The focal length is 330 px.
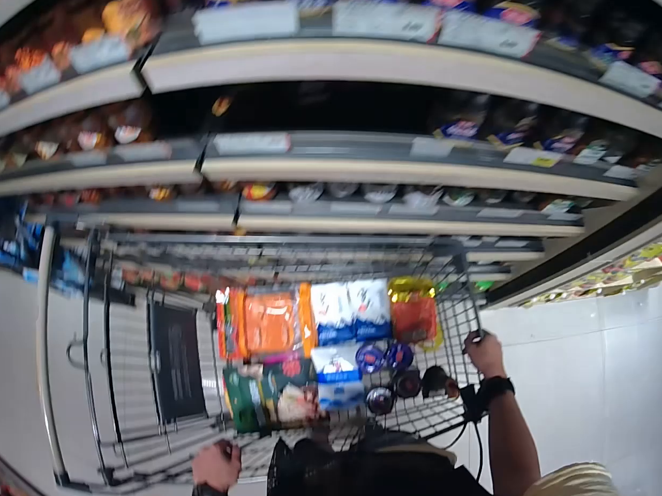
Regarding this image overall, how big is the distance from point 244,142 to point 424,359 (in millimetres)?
670

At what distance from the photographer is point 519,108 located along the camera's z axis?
0.360m

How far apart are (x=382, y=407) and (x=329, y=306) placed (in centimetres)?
29.3

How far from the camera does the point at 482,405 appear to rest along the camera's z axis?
0.463 metres

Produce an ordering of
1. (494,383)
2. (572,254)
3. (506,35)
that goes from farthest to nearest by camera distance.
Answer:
(572,254) > (494,383) > (506,35)

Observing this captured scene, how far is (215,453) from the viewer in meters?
0.433

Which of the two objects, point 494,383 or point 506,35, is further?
point 494,383

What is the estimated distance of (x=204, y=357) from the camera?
2.434ft

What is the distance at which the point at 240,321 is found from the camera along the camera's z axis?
847 millimetres

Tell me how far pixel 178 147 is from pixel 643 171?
2.643 ft

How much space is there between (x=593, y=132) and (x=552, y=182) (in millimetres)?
129

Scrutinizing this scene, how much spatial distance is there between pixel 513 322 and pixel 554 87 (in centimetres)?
122.1

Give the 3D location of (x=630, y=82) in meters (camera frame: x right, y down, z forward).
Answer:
(0.347, -0.198, 0.229)

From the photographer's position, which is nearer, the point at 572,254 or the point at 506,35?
the point at 506,35

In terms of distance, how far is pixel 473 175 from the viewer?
45.1 cm

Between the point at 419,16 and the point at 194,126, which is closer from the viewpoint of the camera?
the point at 419,16

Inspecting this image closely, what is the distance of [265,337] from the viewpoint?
83.8cm

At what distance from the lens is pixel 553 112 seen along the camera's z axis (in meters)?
0.358

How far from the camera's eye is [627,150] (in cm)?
37.7

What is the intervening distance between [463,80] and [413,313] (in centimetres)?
59.2

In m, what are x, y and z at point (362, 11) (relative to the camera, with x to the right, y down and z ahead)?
(0.020, -0.209, 0.236)

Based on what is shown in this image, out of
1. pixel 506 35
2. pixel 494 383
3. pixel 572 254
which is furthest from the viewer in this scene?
pixel 572 254

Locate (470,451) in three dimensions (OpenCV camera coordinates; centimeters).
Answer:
(21.5, 34.3, 43.2)
